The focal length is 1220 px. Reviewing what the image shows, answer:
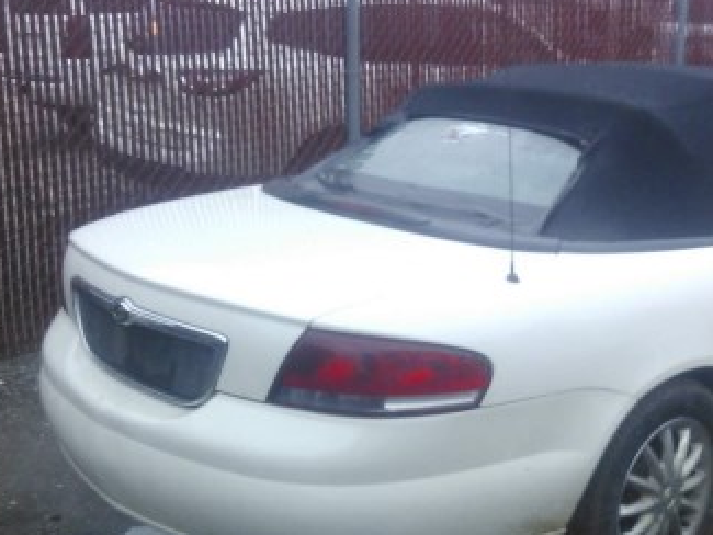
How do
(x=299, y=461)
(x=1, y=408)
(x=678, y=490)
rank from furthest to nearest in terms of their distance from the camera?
(x=1, y=408)
(x=678, y=490)
(x=299, y=461)

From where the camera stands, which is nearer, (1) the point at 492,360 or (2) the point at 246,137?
(1) the point at 492,360

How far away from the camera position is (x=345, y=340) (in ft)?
9.63

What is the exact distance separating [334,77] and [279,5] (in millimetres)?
575

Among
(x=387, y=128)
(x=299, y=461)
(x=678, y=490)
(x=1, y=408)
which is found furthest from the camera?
(x=1, y=408)

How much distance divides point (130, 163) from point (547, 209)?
3.16 m

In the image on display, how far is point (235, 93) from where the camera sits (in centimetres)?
653

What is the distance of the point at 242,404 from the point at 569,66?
87.8 inches

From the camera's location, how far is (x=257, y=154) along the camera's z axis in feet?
21.9

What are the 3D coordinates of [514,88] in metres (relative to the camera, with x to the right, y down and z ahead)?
(0.54, -0.61, 4.18)

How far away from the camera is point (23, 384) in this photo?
5689 mm

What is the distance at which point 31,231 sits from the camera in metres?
5.95

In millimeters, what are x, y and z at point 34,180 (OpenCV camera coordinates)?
(-1506, -400, 5922)

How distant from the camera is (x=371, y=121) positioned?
717 centimetres

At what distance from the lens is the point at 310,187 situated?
13.9 feet

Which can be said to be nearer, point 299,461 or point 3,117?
point 299,461

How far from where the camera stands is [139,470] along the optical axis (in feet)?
10.6

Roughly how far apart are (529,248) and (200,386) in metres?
0.97

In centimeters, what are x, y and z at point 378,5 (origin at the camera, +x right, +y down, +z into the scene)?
(13, -149, 708)

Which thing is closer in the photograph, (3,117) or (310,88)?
(3,117)

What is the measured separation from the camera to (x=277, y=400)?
300 centimetres

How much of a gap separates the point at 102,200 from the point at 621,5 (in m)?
4.22

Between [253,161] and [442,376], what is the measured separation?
389 centimetres
